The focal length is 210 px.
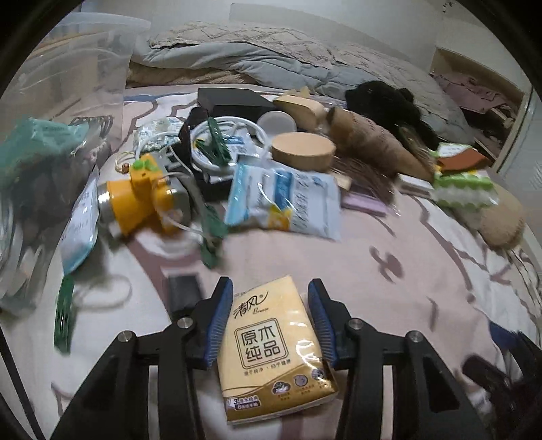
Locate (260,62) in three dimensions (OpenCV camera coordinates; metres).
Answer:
(-0.029, -0.565, 0.522)

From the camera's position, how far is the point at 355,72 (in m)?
0.58

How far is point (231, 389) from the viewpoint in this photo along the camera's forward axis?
73 mm

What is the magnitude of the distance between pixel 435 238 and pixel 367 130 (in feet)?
0.50

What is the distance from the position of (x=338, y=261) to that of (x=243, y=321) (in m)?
0.09

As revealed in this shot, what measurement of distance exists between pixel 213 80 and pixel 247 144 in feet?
1.93

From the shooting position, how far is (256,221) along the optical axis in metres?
0.16

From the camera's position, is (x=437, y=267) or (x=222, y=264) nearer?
(x=222, y=264)

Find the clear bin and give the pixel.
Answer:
(61, 102)

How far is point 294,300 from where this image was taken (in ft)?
0.35

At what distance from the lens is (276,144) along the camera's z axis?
0.21m

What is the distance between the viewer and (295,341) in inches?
3.47

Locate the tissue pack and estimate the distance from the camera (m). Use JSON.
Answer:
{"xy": [274, 352], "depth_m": 0.085}

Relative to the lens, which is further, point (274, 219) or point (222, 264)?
point (274, 219)

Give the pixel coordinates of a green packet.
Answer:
[37, 149]

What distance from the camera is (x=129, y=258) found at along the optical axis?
131 mm

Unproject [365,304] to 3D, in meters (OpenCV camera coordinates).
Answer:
(0.067, 0.051, 0.129)

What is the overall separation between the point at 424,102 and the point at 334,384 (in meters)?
1.15

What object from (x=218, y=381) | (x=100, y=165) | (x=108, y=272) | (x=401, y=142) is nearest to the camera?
(x=218, y=381)

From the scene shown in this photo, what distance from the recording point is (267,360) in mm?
82
